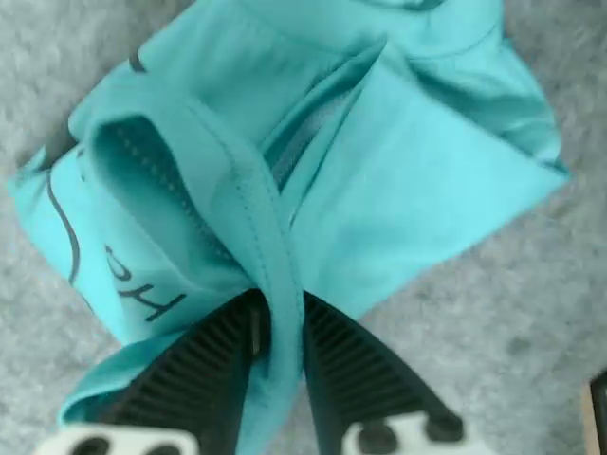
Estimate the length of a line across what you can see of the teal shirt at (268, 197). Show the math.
True span ≈ 12.9 cm
Opposite edges: (139, 52), (367, 308)
Span in the image = √((367 − 139)² + (308 − 52)²) = 343 px
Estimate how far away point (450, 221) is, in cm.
15.3
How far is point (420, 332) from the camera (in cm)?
20.4
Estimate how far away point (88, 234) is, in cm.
15.4
